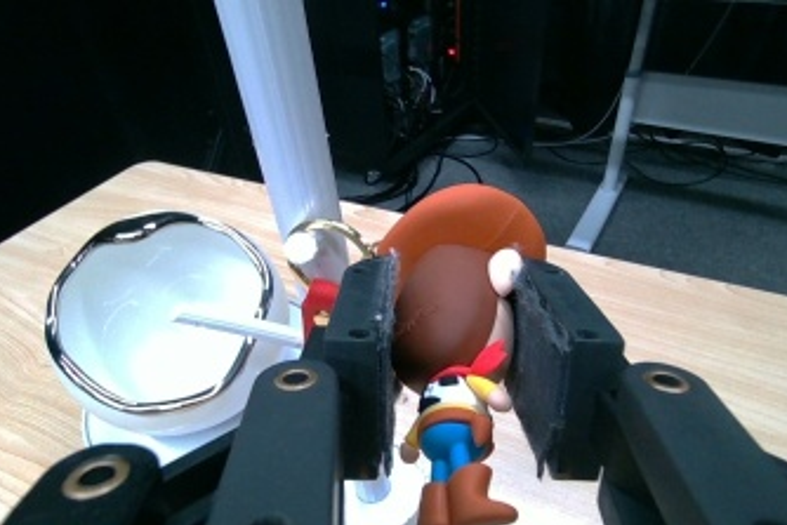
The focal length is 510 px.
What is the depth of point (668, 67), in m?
1.585
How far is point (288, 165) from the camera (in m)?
0.140
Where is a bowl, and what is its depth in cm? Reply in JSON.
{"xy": [159, 373], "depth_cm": 33.3}
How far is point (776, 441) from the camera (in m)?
0.297
